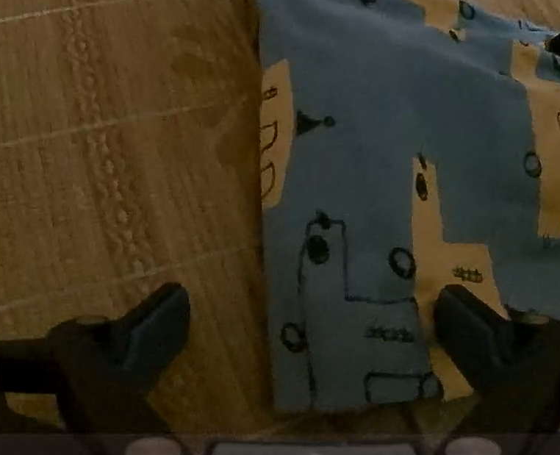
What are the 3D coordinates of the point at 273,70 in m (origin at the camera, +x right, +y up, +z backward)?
(-0.002, 0.053, -0.178)

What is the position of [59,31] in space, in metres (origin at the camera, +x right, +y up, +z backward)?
(-0.088, 0.074, -0.191)

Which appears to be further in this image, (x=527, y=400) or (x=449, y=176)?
(x=449, y=176)

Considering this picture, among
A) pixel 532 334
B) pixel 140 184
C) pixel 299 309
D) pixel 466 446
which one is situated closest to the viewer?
pixel 466 446

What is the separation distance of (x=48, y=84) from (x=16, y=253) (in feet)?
0.213

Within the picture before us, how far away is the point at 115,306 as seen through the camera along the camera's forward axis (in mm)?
159

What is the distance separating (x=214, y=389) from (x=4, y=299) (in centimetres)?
6.8

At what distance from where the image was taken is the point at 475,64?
184mm

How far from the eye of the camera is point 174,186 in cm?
18.0

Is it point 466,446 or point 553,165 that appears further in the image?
point 553,165

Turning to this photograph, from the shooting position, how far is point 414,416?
0.166m

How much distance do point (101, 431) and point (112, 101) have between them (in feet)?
0.469

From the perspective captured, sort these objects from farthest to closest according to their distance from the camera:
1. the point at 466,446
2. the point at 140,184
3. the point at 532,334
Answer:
the point at 140,184
the point at 532,334
the point at 466,446

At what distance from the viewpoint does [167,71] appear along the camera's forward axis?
197 mm

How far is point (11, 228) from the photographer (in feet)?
0.522

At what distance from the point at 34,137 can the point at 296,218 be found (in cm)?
9.5

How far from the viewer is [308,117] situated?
0.169 metres

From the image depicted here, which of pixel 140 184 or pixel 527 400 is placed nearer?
pixel 527 400

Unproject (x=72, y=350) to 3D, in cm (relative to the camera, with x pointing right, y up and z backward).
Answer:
(-3.7, -2.2, -9.0)

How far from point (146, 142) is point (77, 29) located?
2.34 inches

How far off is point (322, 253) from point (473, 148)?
0.064 metres

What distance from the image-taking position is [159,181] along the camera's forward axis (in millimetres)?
179

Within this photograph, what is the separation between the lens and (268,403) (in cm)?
15.9
